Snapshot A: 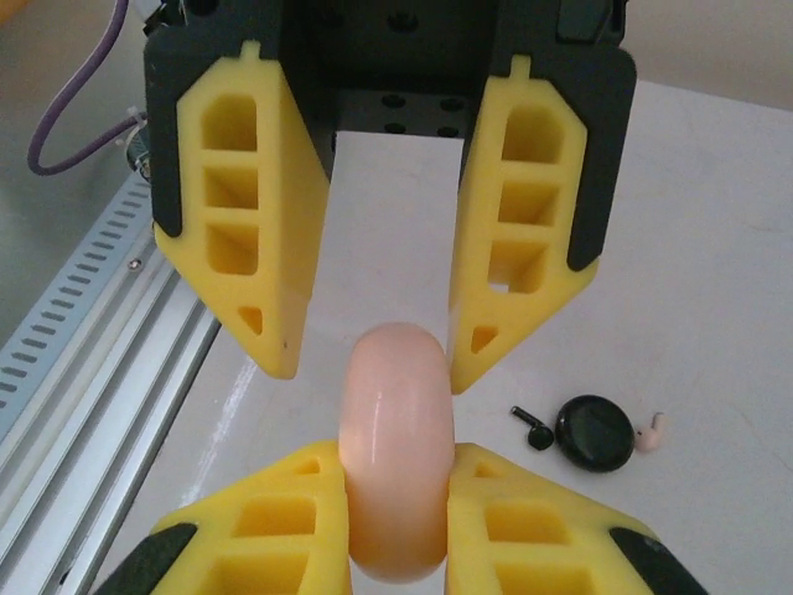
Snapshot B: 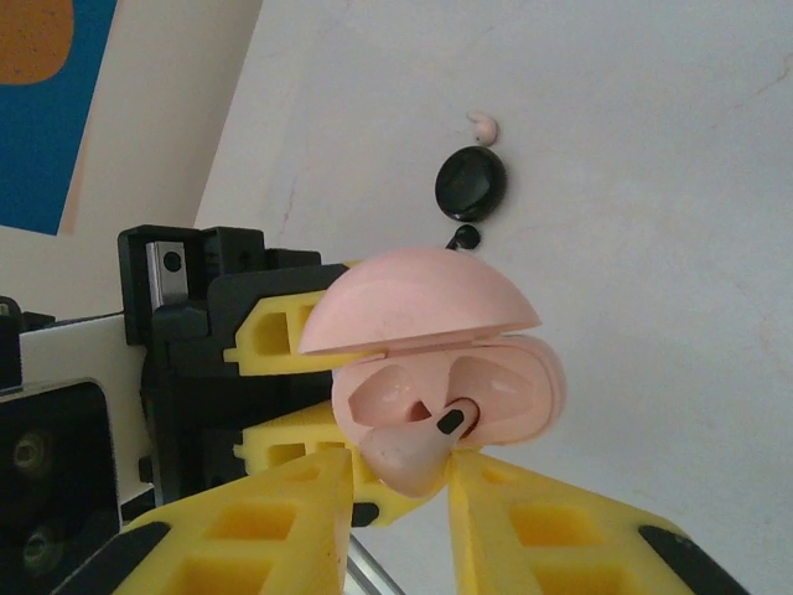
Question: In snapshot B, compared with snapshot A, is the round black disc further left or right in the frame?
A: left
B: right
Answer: A

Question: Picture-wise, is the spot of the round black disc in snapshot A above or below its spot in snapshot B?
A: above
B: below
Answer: B

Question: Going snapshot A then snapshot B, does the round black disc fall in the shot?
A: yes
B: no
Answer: B

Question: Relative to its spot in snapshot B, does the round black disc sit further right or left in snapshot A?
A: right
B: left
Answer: A

